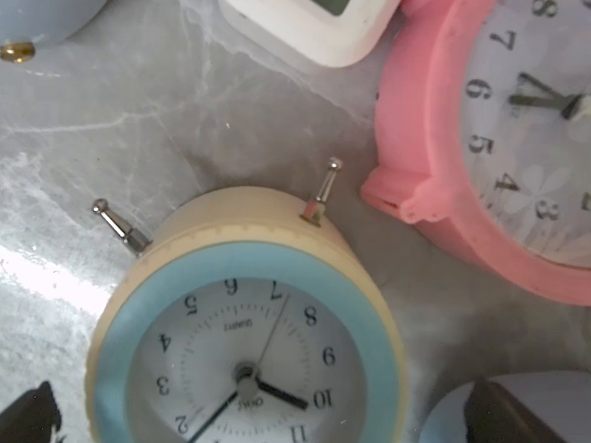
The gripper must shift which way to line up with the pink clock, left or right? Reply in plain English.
Relative to my fingers, the pink clock is on my right.
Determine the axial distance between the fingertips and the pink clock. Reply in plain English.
The approach-axis offset between the TCP and the pink clock is 5.6 centimeters.
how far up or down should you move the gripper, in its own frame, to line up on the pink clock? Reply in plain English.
Viewed through the wrist-mounted camera, the pink clock is displaced vertically from the gripper's boresight by 5.2 centimeters up.
